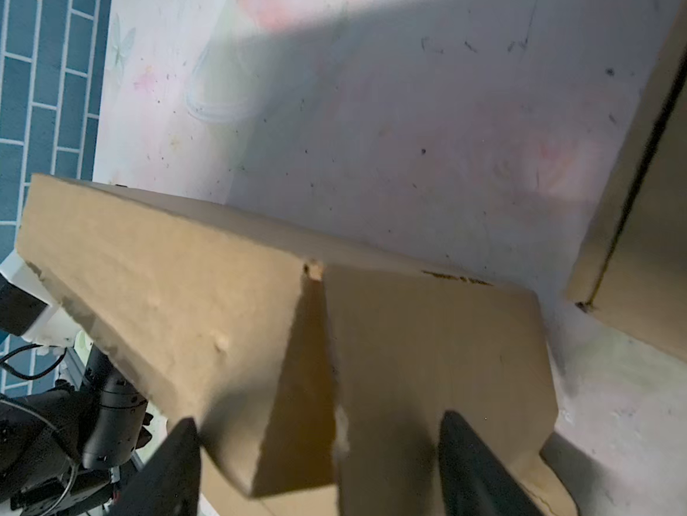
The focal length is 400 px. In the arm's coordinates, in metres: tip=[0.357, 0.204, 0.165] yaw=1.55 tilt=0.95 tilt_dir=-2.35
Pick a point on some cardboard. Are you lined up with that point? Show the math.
Cardboard: pixel (290, 333)
Spot straight below the gripper: (309, 435)
Offset right in the picture ≈ 0.008 m (measured parallel to the ground, though from here the point appears left of the landing spot)
Offset up in the picture ≈ 0.024 m
Picture right, in the arm's axes = (cos(yaw), sin(yaw)) = (cos(1.55), sin(1.55)) = (0.021, 1.000)
Picture up, in the arm's axes = (-sin(yaw), cos(yaw)) = (-1.000, 0.021)
Move = offset right · picture right + offset up · picture up = 0.008 · (0.021, 1.000) + 0.024 · (-1.000, 0.021) = (-0.024, 0.009) m
Goal = tip + move = (0.357, 0.204) + (-0.024, 0.009) = (0.333, 0.213) m
Length of the move = √((-0.024)² + 0.009²) = 0.026 m
Lined up (within 0.02 m)? 0.026 ≥ 0.02, so no
